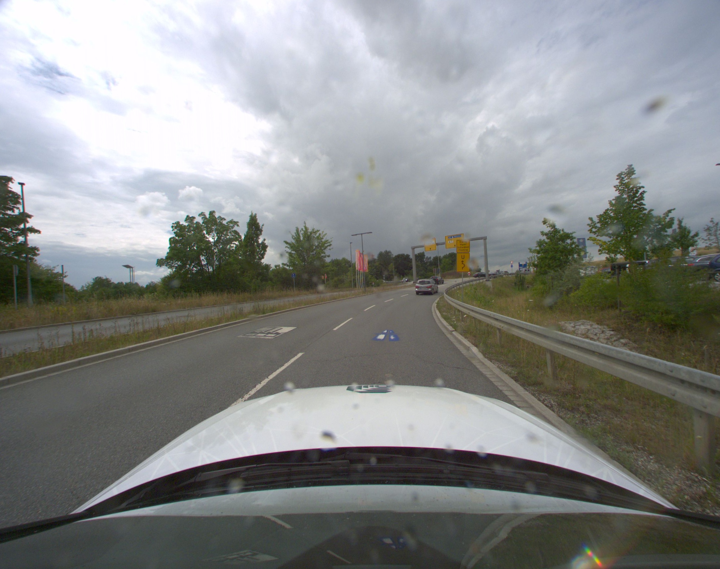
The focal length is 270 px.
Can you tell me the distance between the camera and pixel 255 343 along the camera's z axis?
6.98 meters

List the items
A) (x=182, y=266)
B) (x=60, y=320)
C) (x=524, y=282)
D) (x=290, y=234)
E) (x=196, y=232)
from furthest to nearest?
(x=524, y=282)
(x=290, y=234)
(x=196, y=232)
(x=182, y=266)
(x=60, y=320)

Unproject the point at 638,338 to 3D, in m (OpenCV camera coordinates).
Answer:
(8.70, 1.76, 8.56)

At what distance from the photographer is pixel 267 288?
32283mm

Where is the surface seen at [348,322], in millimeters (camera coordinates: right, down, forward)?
(-645, 1530, 10475)

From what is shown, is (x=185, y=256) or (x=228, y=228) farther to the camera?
(x=228, y=228)

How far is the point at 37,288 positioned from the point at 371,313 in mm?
24117

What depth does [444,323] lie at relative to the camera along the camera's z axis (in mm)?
9458

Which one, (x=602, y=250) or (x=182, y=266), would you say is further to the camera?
(x=182, y=266)

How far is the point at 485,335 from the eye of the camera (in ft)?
23.3

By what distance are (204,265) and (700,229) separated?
48.0 meters

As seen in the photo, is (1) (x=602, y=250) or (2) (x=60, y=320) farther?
(2) (x=60, y=320)

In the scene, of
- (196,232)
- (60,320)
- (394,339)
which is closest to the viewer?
(394,339)

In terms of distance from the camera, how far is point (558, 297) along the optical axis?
679 inches

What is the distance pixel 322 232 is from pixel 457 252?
30304 mm

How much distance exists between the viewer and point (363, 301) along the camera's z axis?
21094mm

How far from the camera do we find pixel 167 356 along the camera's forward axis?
566 centimetres

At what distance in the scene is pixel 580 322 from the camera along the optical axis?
10325 millimetres

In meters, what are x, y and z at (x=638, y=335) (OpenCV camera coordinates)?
(8.83, 1.67, 8.72)

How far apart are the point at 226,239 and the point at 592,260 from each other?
28649 millimetres

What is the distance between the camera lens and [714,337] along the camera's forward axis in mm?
7564

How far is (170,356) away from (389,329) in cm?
580

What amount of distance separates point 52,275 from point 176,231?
9265 mm
